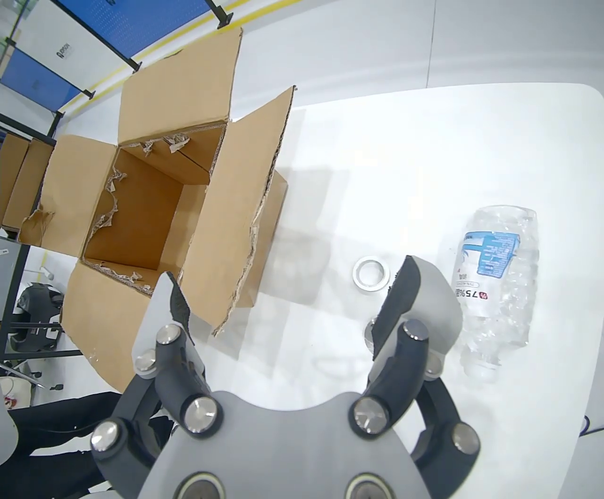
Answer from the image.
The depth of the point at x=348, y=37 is 1.246 m.
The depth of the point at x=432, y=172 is 0.309 m.
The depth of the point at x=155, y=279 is 0.398 m.
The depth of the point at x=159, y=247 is 0.523 m.
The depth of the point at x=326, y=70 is 1.256 m.
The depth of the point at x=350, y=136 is 0.380 m.
